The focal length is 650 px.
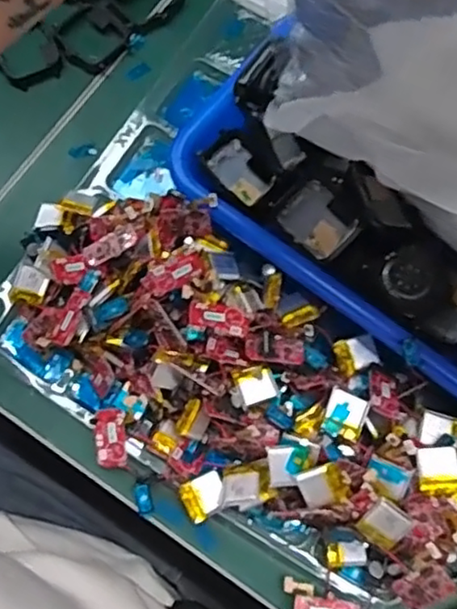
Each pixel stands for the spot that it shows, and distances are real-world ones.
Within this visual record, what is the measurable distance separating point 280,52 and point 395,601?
281 mm

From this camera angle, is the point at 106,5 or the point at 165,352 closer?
the point at 165,352

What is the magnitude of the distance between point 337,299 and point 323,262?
0.022 meters

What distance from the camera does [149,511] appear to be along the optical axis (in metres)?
0.333

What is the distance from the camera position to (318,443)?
31.8 cm

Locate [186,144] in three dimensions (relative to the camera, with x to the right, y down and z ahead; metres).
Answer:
(-0.023, -0.087, 0.345)

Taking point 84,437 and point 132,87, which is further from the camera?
point 132,87

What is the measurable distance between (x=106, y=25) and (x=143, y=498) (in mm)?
285

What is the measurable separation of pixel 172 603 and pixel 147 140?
11.77 inches

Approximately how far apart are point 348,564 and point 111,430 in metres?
0.131

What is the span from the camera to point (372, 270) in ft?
1.120

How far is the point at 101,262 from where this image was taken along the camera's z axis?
34.0 centimetres

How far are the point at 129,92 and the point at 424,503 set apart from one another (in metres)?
0.283

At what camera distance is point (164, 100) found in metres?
0.386

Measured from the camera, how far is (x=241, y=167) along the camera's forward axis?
357 mm

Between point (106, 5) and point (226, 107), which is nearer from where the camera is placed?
point (226, 107)

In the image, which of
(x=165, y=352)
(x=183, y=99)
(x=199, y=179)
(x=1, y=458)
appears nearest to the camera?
(x=165, y=352)

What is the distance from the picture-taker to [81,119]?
392 millimetres

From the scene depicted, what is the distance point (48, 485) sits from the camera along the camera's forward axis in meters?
0.527

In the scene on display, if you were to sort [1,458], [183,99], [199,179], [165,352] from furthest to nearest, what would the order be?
[1,458] > [183,99] > [199,179] > [165,352]

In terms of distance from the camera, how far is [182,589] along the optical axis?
0.474 metres

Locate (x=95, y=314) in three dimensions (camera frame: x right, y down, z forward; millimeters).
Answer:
(-66, 4, 316)

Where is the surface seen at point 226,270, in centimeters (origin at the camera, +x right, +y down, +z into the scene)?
(-0.2, -1.9, 34.2)
